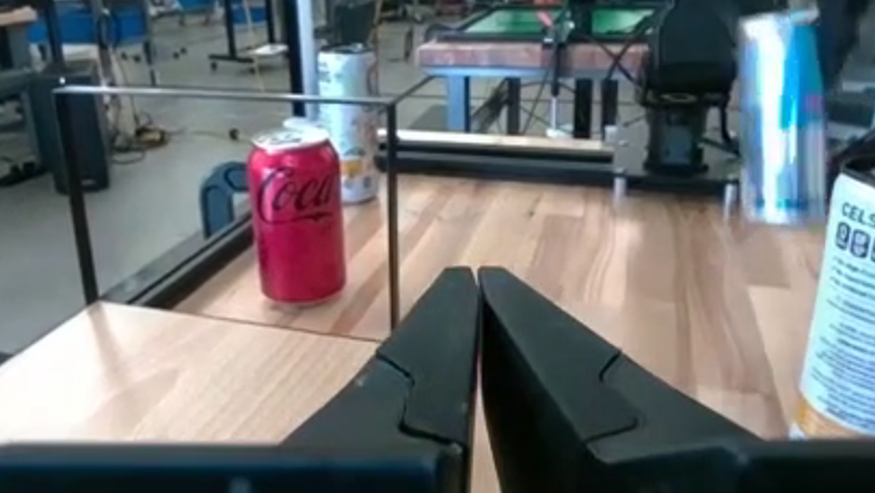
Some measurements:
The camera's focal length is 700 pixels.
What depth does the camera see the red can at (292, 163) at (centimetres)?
The camera is 48.2 centimetres from the red can at (292, 163).
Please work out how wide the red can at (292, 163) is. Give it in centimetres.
Around 6.1 centimetres across.
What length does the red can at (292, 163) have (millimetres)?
129 millimetres.
